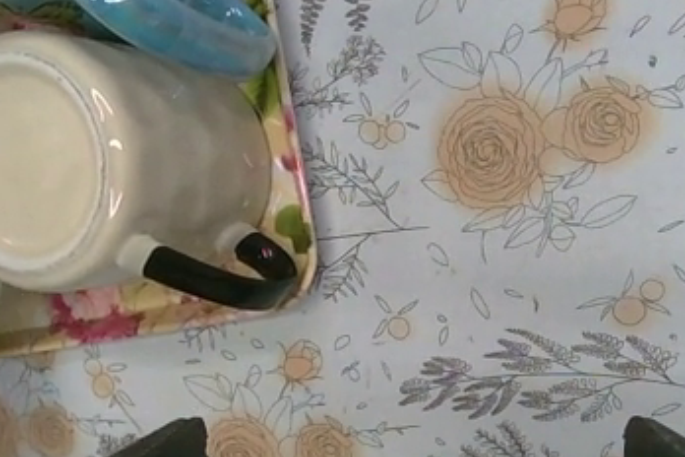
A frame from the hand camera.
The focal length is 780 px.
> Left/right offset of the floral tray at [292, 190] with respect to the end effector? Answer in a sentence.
Compared with the fingertips, the floral tray at [292, 190] sits off to the side by 5.1 cm to the left.
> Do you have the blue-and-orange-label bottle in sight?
No
